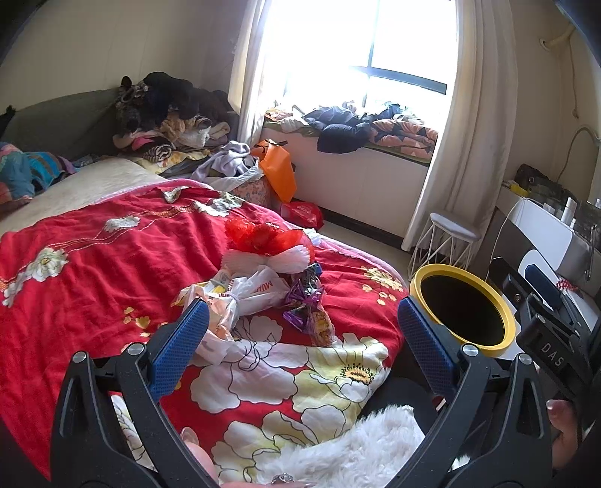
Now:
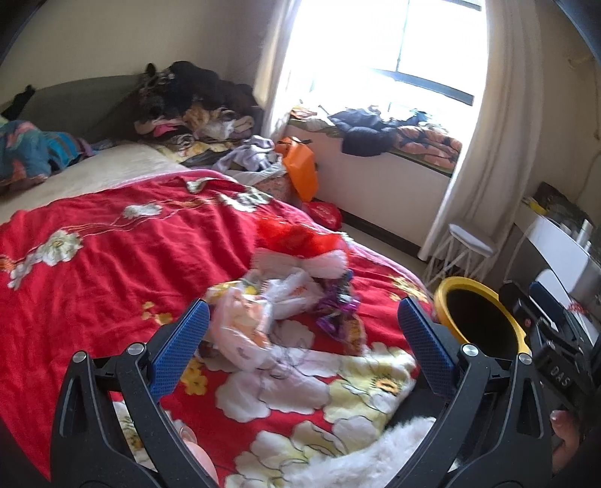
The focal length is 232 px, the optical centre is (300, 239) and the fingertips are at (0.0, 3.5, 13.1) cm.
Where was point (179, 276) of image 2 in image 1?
[156, 281]
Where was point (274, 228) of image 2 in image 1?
[239, 229]
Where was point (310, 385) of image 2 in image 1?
[277, 376]
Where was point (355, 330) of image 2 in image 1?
[322, 322]
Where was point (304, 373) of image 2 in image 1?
[271, 364]
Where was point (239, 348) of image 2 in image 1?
[203, 342]
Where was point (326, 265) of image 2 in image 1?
[289, 261]
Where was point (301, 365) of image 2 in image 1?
[268, 357]
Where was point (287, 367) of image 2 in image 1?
[254, 360]
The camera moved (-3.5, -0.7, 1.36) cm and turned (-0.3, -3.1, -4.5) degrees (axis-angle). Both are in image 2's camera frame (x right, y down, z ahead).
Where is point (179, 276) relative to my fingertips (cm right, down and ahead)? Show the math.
Same point in image 1: (156, 281)
Lens distortion: too large to triangulate
Depth by eye ≈ 30.4 cm
Right of the camera ≈ -17.7 cm
Down from the camera ≈ 5.4 cm
From the fingertips = (right, down, depth) - fingertips = (-17.7, 5.4, 30.4) - (0.0, 3.5, 13.1) = (-17.7, 1.9, 17.3) cm
Between the fingers? no
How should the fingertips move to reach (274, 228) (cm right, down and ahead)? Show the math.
Same point in image 1: (239, 229)
Lens distortion: small
Corrected for the turn = (239, 229) rotated by (0.3, 3.1, 4.5) degrees = (253, 224)
Shift in x = 253 - 274 = -21 px
Pixels from centre = 253 - 300 = -47 px
Depth = (focal length × move right - pixels from centre × move ahead) / shift = (232 × (-3.5) - (-47) × 1.36) / (-21) = (-812 - (-63.92)) / (-21) = -748.08 / (-21) = 35.6 cm
Right of the camera = (x - centre x) × depth / focal length = (274 - 300) × 35.6 / 232 = -4.0 cm
Down from the camera = (y - centre y) × depth / focal length = (228 - 239) × 35.6 / 232 = -1.7 cm
From the fingertips = (right, down, depth) - fingertips = (-4.0, -1.7, 35.6) - (0.0, 3.5, 13.1) = (-4.0, -5.2, 22.5) cm
Between the fingers? no
